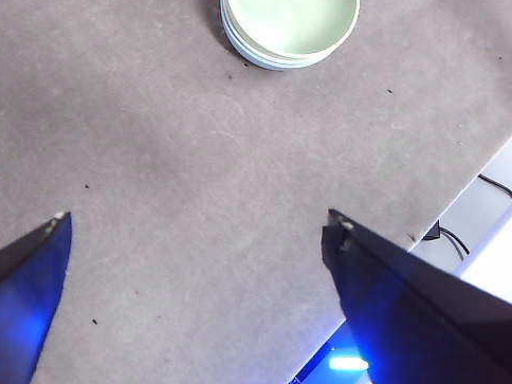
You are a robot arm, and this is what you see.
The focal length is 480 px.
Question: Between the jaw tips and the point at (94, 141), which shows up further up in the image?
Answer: The point at (94, 141).

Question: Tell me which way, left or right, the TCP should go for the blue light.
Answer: Right.

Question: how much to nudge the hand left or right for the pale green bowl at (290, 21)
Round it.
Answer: 10 cm to the right.

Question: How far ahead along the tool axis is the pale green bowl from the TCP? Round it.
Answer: 43 cm.

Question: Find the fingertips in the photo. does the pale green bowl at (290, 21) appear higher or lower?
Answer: Higher.

